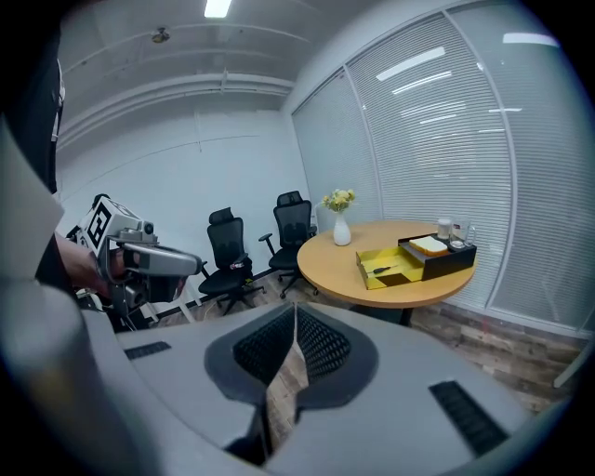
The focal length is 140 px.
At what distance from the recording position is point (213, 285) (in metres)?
1.245

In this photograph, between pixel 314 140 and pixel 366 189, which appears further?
pixel 314 140

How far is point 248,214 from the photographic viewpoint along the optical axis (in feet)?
6.313

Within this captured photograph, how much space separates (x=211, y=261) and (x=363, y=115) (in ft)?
8.055

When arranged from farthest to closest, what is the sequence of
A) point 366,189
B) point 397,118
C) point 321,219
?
point 321,219
point 366,189
point 397,118

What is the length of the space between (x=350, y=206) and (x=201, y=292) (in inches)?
74.70

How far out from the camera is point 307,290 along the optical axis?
161.7 cm

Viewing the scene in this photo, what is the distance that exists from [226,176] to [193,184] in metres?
0.451

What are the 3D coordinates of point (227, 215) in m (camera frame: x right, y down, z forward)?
(-0.856, -0.239, 1.583)

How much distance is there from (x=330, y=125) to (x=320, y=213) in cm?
118.7

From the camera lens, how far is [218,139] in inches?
63.34

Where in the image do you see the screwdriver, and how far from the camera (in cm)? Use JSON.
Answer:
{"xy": [381, 270], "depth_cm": 47.3}

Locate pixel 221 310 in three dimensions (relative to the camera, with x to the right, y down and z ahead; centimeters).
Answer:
(-96.3, 94.9, 151.8)

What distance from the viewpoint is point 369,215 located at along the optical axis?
1.385m

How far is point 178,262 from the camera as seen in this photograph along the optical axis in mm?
133

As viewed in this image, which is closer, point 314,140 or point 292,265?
point 292,265

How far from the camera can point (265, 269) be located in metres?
2.119

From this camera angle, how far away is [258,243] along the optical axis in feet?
6.663
